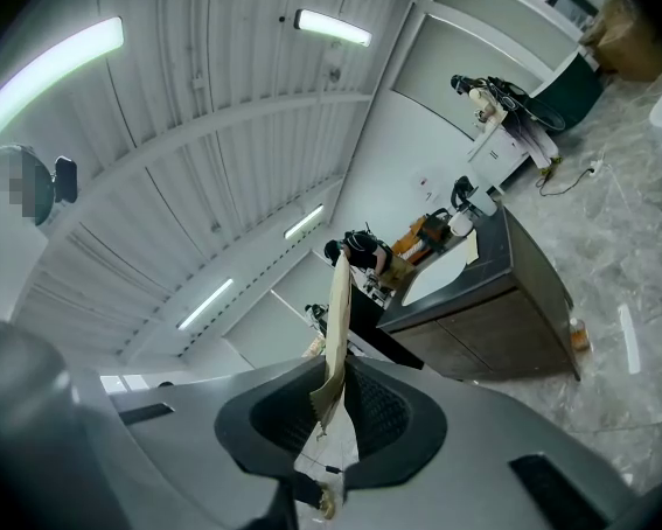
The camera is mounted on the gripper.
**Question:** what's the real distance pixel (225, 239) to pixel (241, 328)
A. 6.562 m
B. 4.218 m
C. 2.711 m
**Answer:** C

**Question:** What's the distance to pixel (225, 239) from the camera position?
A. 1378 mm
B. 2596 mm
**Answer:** B

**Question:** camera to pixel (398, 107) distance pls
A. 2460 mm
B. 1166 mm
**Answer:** A

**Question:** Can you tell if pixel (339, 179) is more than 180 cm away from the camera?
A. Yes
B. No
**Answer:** A

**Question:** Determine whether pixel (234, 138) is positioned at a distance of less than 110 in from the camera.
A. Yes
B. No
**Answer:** A

